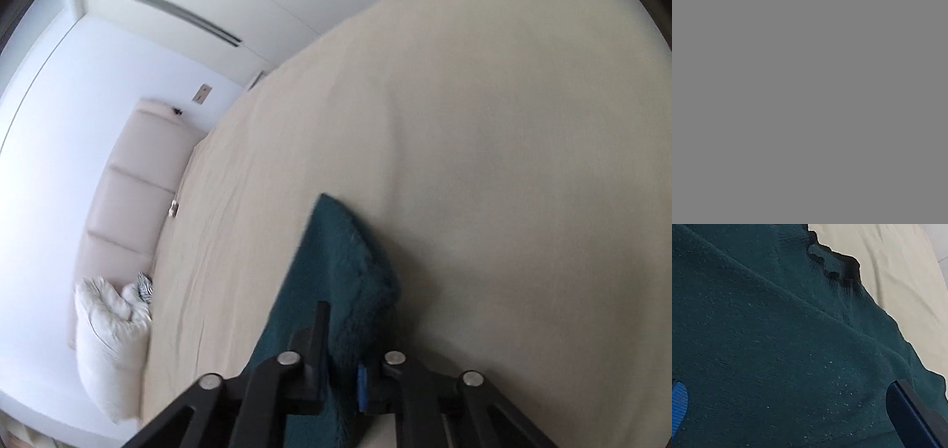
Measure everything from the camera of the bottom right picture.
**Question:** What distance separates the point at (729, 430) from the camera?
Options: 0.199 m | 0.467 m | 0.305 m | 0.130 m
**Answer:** 0.130 m

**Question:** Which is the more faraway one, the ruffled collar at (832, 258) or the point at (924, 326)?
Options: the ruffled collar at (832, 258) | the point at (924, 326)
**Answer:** the point at (924, 326)

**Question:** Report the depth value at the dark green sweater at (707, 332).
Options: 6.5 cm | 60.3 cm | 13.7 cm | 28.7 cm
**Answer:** 13.7 cm

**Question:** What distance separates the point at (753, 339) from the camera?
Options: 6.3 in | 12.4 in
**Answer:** 6.3 in

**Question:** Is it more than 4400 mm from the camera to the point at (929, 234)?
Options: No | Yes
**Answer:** No

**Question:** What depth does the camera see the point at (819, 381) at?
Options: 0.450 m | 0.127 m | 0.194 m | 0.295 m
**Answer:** 0.194 m

